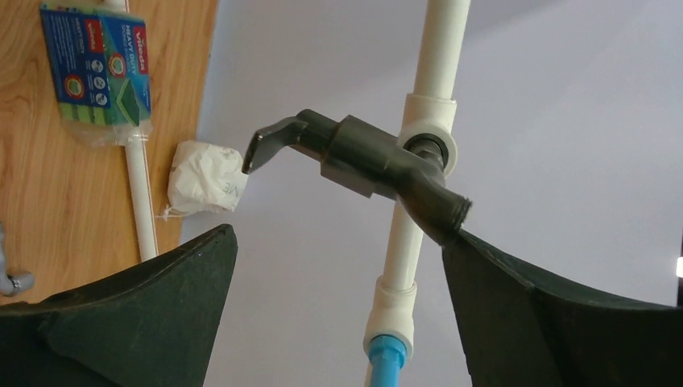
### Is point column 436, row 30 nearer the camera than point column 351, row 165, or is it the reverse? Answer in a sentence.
In this photo, of point column 436, row 30 and point column 351, row 165, the one closer to the camera is point column 351, row 165.

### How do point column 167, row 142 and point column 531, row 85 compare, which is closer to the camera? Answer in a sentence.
Point column 167, row 142 and point column 531, row 85 differ in depth, and the closer of them is point column 167, row 142.

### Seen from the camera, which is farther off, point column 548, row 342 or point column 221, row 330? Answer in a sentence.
Given point column 548, row 342 and point column 221, row 330, the farther one from the lens is point column 221, row 330.

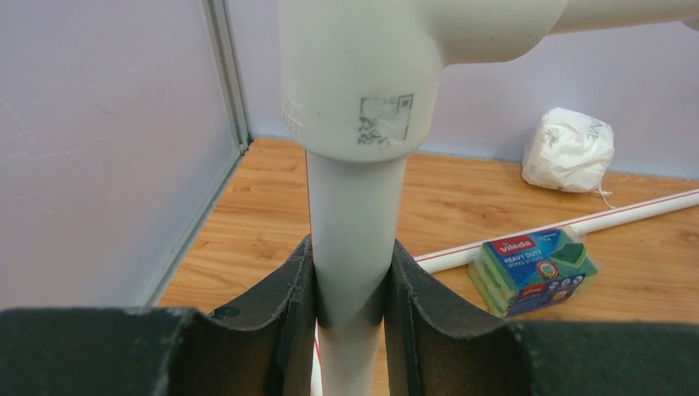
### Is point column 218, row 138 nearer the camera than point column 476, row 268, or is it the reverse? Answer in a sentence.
In this photo, of point column 218, row 138 and point column 476, row 268, the one closer to the camera is point column 476, row 268.

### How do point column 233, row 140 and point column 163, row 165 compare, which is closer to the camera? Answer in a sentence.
Point column 233, row 140 and point column 163, row 165 differ in depth, and the closer of them is point column 163, row 165.

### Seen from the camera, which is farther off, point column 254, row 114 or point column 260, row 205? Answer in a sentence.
Given point column 254, row 114 and point column 260, row 205, the farther one from the lens is point column 254, row 114.

